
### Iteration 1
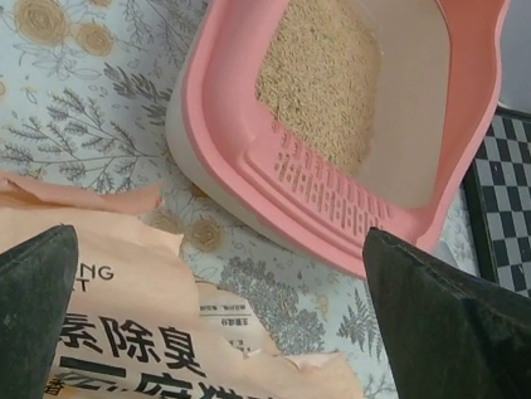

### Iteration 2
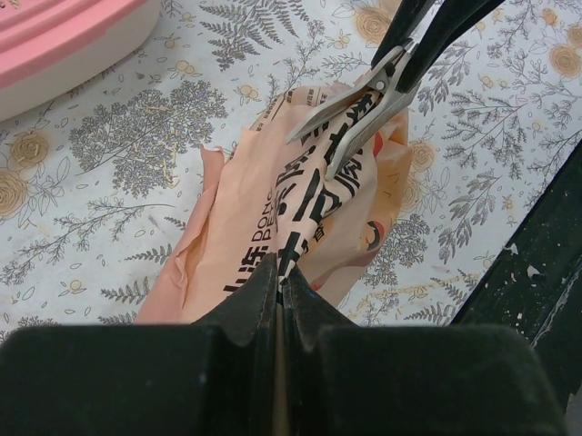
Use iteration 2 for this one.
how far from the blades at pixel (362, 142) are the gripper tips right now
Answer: About 6.8 cm.
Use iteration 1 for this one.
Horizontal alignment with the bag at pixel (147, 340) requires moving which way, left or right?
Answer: Left.
